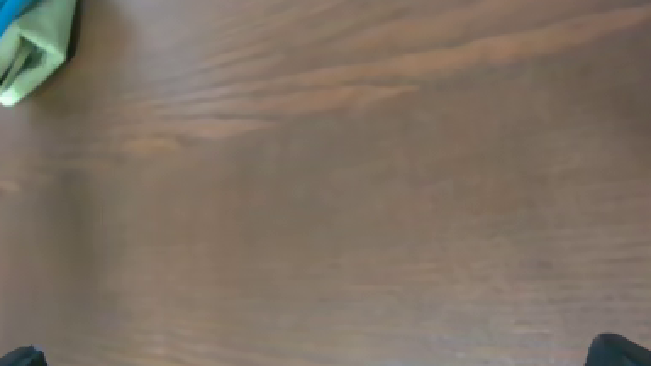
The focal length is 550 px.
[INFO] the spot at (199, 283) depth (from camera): 36.7 cm
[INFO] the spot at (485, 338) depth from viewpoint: 25.1 cm
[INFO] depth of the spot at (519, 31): 28.4 cm
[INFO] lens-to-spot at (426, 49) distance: 31.4 cm
